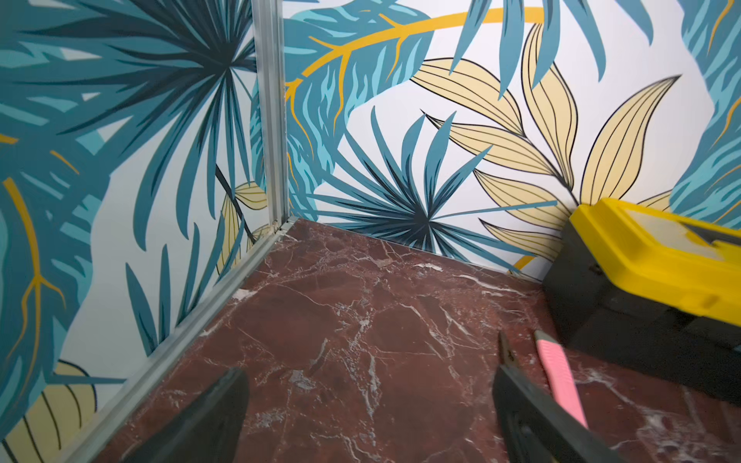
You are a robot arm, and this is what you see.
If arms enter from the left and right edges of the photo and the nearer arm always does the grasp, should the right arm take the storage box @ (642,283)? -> yes
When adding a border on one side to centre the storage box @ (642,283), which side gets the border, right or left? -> right
